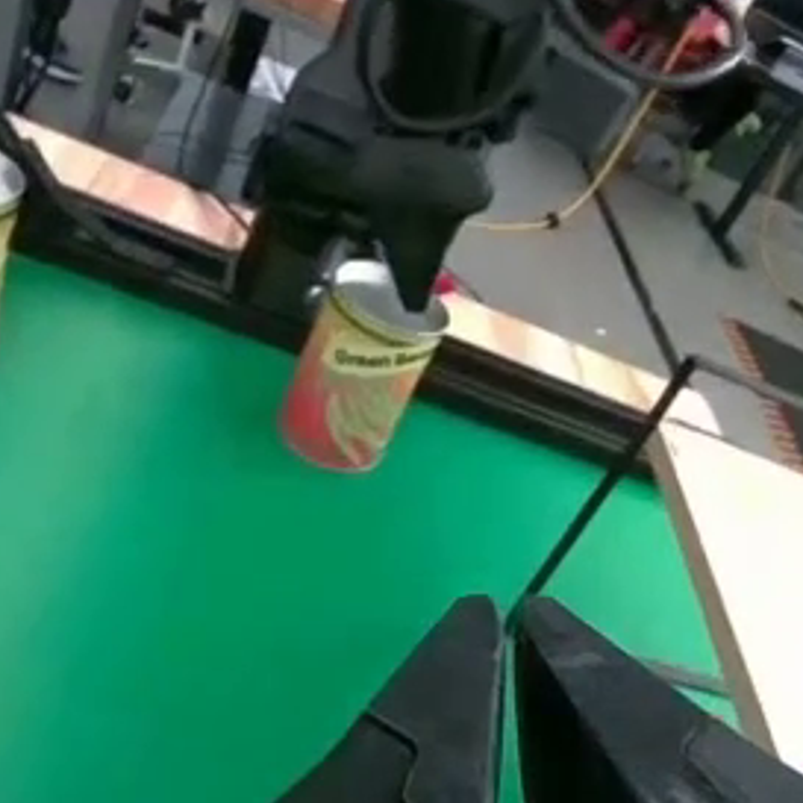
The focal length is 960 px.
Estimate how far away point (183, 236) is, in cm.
62.5
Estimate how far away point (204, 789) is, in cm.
35.8
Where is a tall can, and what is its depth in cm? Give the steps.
Pixel: (372, 342)
Endpoints: (307, 343), (409, 396)
Span in the image = sqrt((409 - 307)^2 + (396 - 343)^2) = 115 px
Actual span ≈ 6.0 cm
Distance = focal length * actual span / span in the image = 960 * 6.0 / 115 = 50.1 cm
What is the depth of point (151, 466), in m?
0.476
